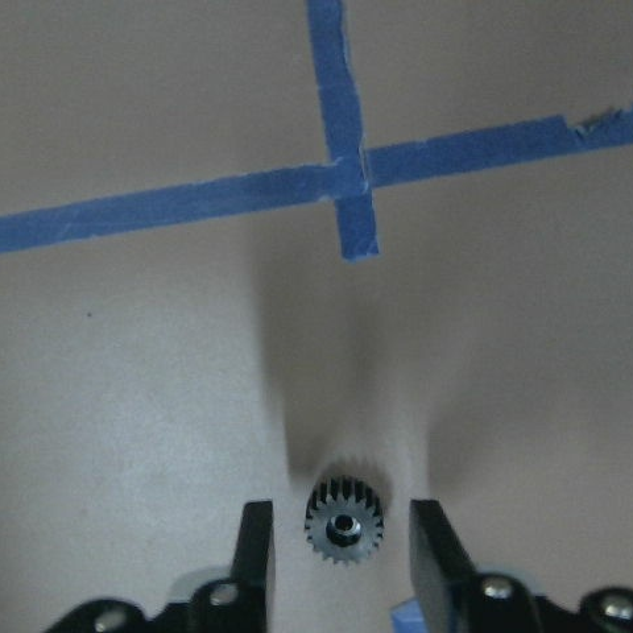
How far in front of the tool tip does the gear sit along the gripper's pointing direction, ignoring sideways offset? Around 10 mm.
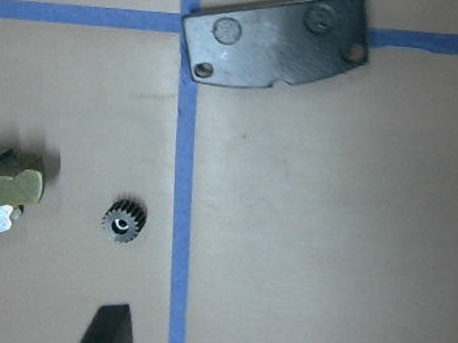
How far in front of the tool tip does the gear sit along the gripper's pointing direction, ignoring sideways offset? Around 169 mm.
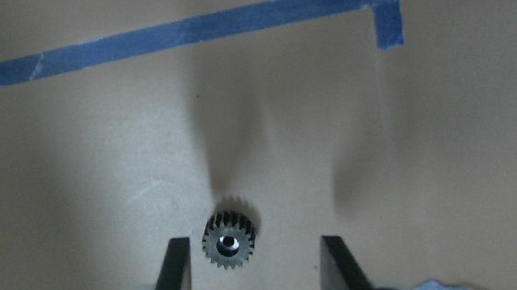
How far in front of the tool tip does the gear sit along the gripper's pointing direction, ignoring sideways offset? Around 18 mm.
